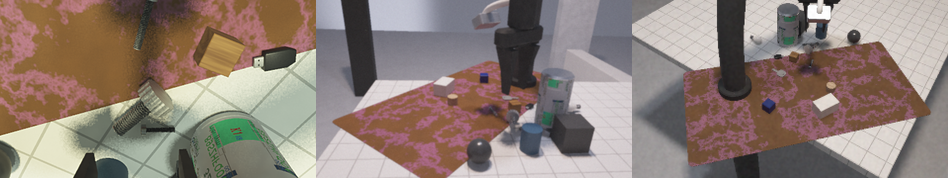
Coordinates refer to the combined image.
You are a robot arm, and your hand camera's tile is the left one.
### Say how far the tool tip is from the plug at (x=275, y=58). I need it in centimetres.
Approximately 12.8 centimetres

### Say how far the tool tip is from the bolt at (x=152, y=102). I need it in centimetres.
Approximately 5.5 centimetres

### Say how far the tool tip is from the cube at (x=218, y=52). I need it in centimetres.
Approximately 8.9 centimetres

